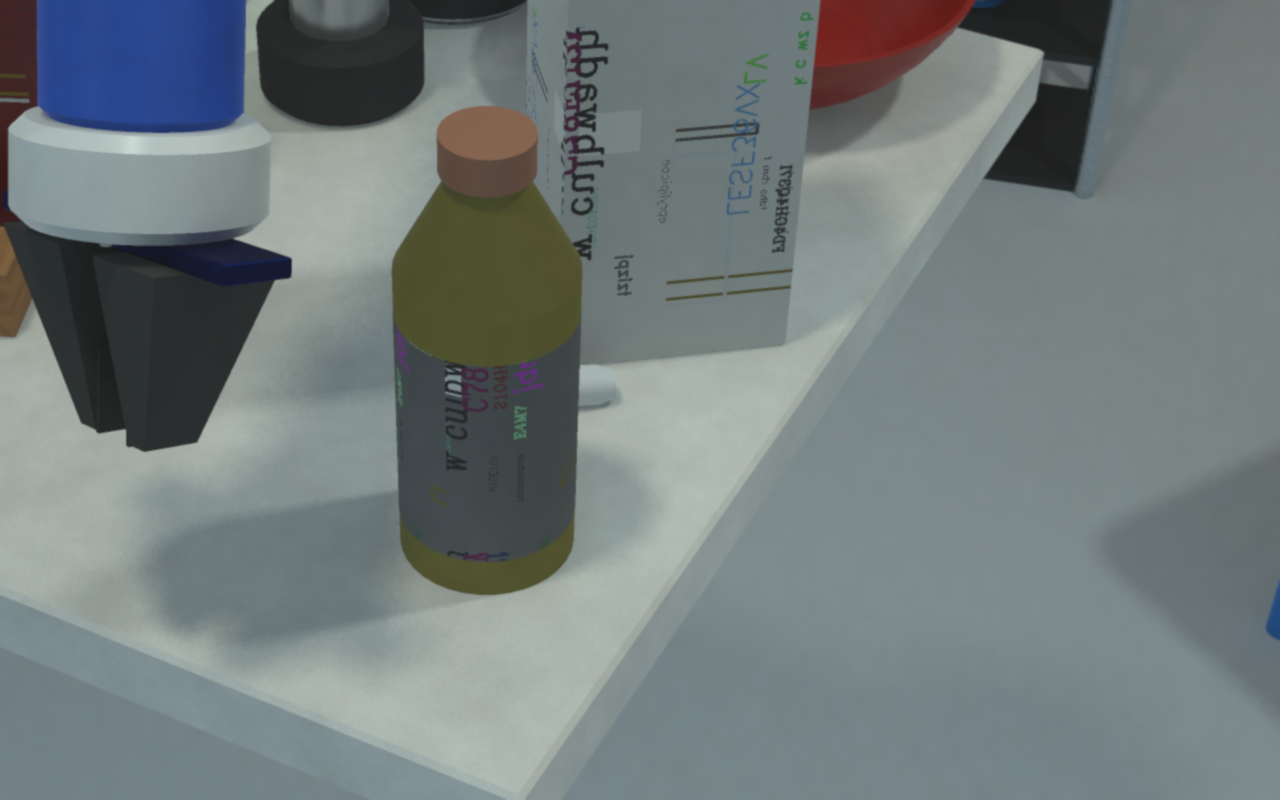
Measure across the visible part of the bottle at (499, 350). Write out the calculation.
Physical size ≈ 5.7 cm
Endpoints: (394, 350), (579, 350)
Size in the image = 579 − 394 = 185 px
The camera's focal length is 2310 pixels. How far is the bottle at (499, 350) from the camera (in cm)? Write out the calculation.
Depth = focal length × physical size ÷ size in the image = 2310 × 5.7 ÷ 185 = 71.2 cm
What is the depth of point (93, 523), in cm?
78.0
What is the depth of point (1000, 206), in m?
2.495
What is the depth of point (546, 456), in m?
0.733
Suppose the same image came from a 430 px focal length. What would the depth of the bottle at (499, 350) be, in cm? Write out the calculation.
Depth = focal length × physical size ÷ size in the image = 430 × 5.7 ÷ 185 = 13.2 cm
